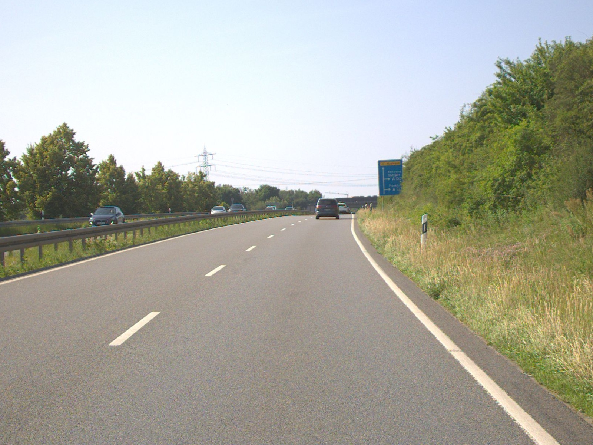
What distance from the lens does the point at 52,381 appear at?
10887mm

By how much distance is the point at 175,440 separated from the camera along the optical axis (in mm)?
8149

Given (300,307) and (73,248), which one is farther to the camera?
(73,248)

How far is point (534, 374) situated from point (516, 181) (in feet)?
86.5

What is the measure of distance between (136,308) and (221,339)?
4.15 m

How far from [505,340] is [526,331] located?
24 centimetres

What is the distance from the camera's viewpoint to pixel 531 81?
4100cm

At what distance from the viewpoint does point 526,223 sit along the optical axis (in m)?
35.4

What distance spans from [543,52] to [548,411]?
108ft

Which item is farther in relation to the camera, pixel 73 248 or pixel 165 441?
pixel 73 248

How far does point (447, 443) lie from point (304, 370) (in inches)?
142

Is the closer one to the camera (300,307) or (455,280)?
(300,307)

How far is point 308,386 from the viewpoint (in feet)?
34.6

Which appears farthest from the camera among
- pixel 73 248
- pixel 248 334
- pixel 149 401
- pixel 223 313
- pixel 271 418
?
pixel 73 248

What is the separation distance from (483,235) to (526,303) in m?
20.9

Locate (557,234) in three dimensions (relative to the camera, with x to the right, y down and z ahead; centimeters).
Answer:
(581, 28, 2815)

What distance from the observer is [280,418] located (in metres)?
8.98

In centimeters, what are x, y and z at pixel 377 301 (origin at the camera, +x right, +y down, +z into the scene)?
(122, 119, 1911)

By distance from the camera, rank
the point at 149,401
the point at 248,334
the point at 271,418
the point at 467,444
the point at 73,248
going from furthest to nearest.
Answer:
the point at 73,248
the point at 248,334
the point at 149,401
the point at 271,418
the point at 467,444

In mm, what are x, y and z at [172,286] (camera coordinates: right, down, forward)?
(-2161, 1112, 22248)

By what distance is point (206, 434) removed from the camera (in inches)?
330

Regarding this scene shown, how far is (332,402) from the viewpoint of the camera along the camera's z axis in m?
9.79

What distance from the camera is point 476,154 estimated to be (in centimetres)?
5692
